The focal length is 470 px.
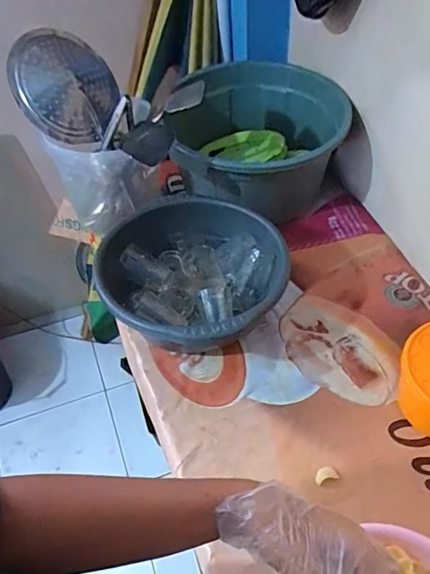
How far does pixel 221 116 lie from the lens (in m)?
1.350

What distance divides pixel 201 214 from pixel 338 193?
426 millimetres

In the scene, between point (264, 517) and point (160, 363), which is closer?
point (264, 517)

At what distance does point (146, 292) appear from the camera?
0.893 metres

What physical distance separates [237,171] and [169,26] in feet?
2.166

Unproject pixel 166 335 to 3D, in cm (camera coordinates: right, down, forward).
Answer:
(-7.9, 8.4, 78.5)

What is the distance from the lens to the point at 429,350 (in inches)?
30.12

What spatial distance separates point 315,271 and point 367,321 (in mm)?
180

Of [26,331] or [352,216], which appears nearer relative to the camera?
[352,216]

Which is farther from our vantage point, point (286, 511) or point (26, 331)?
point (26, 331)

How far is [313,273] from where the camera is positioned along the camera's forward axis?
1065 mm

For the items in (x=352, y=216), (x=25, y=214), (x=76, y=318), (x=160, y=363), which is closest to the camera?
(x=160, y=363)

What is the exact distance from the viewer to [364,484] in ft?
2.330

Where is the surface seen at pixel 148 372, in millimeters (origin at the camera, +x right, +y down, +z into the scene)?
(-129, 170, 917)

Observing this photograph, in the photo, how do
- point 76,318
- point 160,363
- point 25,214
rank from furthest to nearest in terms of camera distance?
point 76,318 > point 25,214 > point 160,363

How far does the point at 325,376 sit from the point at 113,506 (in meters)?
0.563

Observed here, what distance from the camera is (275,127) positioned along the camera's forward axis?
1366 mm

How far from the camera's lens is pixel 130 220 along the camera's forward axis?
3.395 ft

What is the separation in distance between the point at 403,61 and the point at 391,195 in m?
0.274

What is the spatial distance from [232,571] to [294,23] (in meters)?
1.161

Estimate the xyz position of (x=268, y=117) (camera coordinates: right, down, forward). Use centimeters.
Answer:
(14.8, -44.2, 134.7)

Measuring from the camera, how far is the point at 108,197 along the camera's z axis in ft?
3.896

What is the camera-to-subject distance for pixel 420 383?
0.732 meters
